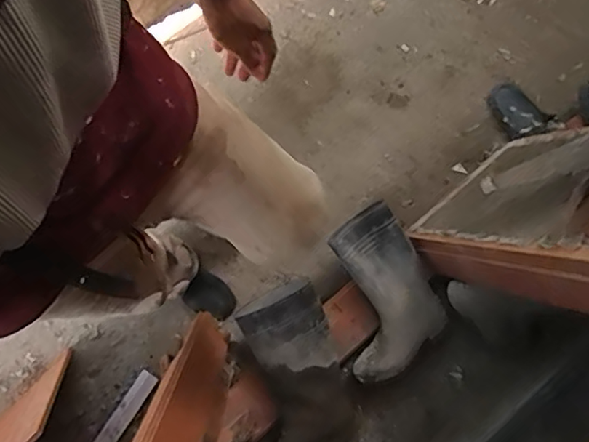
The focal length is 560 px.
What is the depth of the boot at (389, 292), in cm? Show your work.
Edges: (342, 225), (409, 363)
Physical size ~ 35.8 cm
Size in pixels = sqrt((409 - 342)**2 + (363 - 225)**2) = 153 px
Distance from the camera = focal length * physical size / size in pixels = 560 * 35.8 / 153 = 131.0 cm
